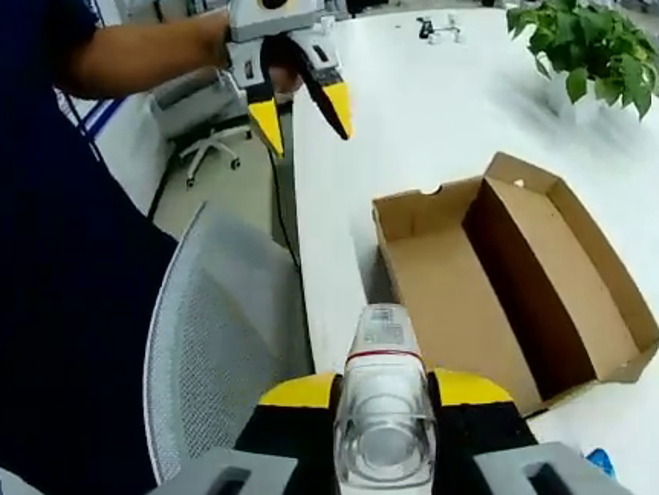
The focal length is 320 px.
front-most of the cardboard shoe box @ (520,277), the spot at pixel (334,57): the spot at pixel (334,57)
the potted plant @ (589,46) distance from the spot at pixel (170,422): 81.9 centimetres
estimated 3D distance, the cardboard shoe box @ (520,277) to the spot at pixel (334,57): 30.9 centimetres
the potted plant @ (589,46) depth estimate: 35.9 centimetres
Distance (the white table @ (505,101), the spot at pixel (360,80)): 40.2 centimetres
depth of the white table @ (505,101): 62.6 centimetres
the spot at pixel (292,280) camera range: 46.8 centimetres
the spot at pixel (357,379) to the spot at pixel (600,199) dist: 56.0 centimetres
